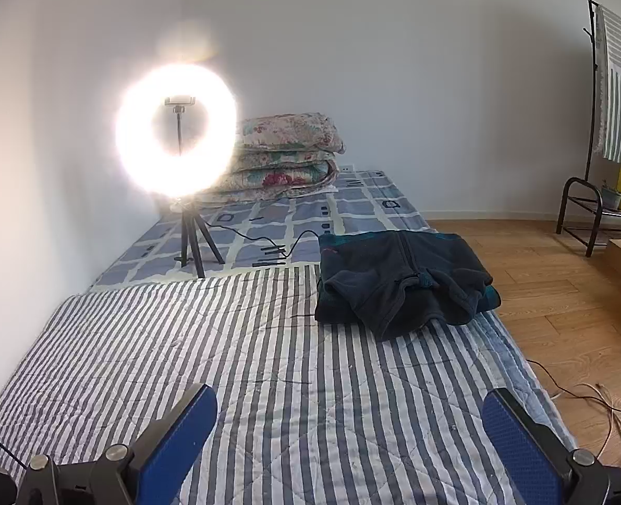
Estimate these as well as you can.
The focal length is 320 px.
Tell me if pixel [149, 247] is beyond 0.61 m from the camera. yes
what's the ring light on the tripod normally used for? It gives even lighting for taking photos or shooting video.
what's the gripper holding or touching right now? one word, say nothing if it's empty Nothing
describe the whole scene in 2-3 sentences A bed with a striped quilt in front and a blue-grey patterned cover behind fills most of the view, with a dark garment lying on it. A lit ring light on a tripod and a stack of folded floral bedding are toward the back. To the right there's a wood floor with some cables and a dark metal rack by a plain pale wall.
